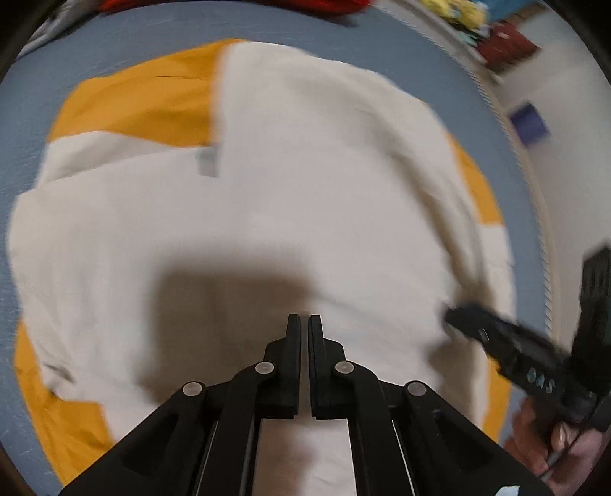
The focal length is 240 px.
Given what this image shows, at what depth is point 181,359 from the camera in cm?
12.1

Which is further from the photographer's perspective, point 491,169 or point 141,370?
point 491,169

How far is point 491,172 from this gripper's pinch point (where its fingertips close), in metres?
0.598

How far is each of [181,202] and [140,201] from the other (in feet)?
0.095

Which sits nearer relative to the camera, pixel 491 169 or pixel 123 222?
pixel 123 222

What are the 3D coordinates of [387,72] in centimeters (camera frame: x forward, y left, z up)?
(32.9, -16.2, 36.6)

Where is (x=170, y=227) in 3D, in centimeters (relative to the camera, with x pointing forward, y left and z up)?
(12.9, 8.4, 2.0)

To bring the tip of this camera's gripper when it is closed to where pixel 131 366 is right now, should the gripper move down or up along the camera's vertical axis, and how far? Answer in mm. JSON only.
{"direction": "down", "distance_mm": 34}

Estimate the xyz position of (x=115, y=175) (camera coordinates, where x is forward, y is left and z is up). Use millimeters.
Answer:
(112, 128, 57)

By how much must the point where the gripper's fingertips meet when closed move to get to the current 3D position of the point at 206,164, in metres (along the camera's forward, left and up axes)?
(0.008, 0.066, 0.099)

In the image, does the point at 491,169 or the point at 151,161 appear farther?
the point at 491,169

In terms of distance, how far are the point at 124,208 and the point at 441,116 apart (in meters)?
0.548

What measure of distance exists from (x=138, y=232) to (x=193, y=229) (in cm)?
3.8

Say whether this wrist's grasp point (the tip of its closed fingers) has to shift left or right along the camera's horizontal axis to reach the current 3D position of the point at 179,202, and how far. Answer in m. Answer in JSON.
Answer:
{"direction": "left", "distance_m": 0.080}

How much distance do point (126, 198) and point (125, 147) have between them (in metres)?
0.043

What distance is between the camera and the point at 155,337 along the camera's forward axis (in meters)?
0.118

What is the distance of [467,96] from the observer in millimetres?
525

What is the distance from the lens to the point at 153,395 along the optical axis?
0.108m

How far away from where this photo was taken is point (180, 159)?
132 mm

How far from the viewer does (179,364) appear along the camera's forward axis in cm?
12.0

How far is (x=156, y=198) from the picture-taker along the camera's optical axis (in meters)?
0.126

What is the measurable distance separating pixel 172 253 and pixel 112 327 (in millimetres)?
66

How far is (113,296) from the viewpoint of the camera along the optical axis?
11.1cm

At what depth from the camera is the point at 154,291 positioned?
12.3 centimetres
